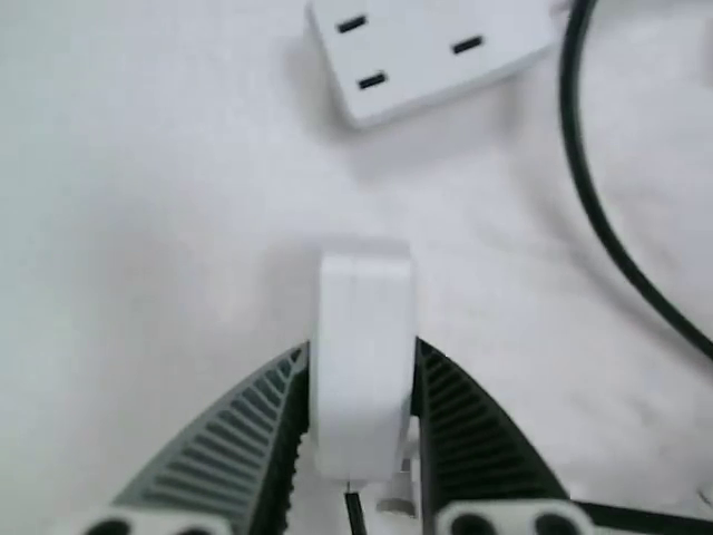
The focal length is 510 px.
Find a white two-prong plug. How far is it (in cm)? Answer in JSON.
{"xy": [359, 357], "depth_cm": 10.8}
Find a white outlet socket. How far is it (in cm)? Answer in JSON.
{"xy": [429, 50], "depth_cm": 10.6}
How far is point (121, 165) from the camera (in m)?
0.13
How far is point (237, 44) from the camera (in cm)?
12.1
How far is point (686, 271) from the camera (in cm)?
11.0
